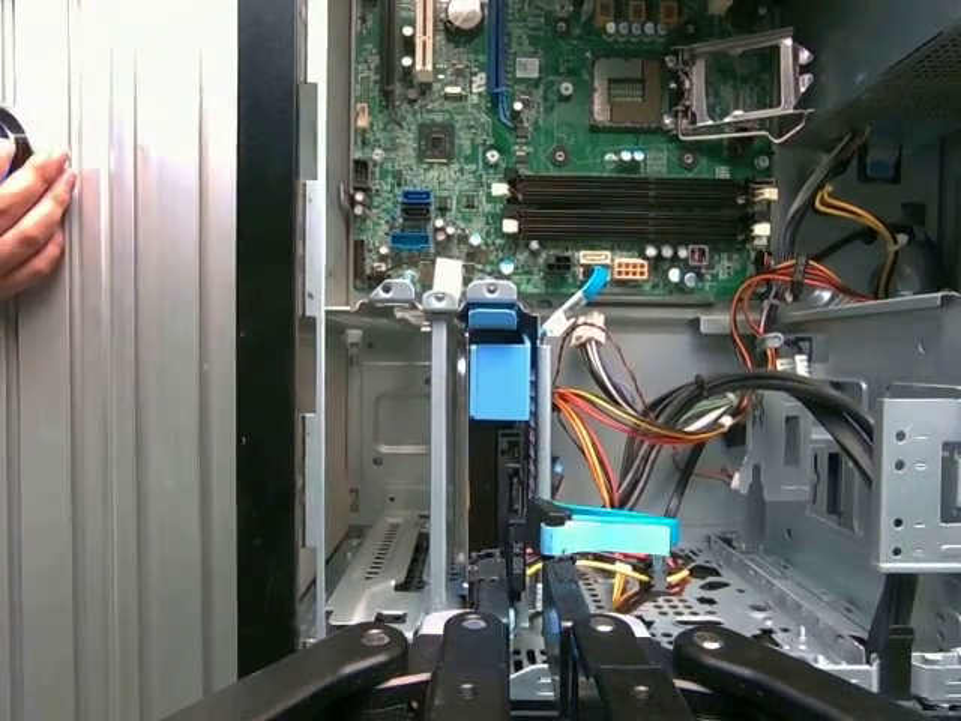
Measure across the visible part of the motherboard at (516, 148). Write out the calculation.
Actual size ≈ 24.4 cm
Endpoints: (354, 147), (771, 151)
Apparent size = √((771 − 354)² + (151 − 147)²) = 417 px
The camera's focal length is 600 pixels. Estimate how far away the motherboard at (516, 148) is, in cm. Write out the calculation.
Distance from the camera = focal length × actual size / apparent size = 600 × 24.4 / 417 = 35.1 cm
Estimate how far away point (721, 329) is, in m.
0.352
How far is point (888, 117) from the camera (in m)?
0.314
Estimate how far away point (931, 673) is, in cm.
20.2
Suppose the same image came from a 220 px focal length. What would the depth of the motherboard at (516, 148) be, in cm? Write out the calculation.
Distance from the camera = focal length × actual size / apparent size = 220 × 24.4 / 417 = 12.9 cm
